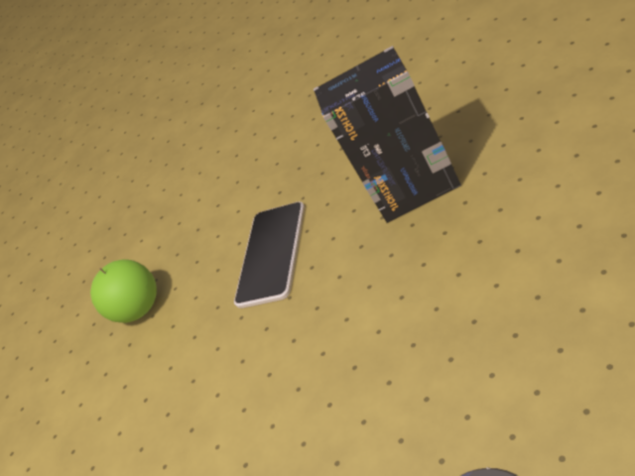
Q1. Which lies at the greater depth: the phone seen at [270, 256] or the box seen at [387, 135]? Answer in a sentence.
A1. Out of the phone seen at [270, 256] and the box seen at [387, 135], the one further from the camera is the phone.

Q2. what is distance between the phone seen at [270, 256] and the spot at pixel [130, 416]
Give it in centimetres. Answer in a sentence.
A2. From the phone seen at [270, 256] to the spot at pixel [130, 416] it is 24.3cm.

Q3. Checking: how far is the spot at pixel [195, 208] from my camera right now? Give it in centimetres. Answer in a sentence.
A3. The camera is separated from the spot at pixel [195, 208] by 105.5cm.

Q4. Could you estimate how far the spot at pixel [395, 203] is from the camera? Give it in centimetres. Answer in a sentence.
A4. The distance between the camera and the spot at pixel [395, 203] comes out to 83.7cm.

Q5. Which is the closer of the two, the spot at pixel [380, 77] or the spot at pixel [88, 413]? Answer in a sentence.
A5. Between the spot at pixel [380, 77] and the spot at pixel [88, 413], the one that comes first in depth is the spot at pixel [380, 77].

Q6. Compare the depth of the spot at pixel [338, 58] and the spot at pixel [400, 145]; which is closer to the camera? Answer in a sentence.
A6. In the depth comparison of the spot at pixel [338, 58] and the spot at pixel [400, 145], the closer one is the spot at pixel [400, 145].

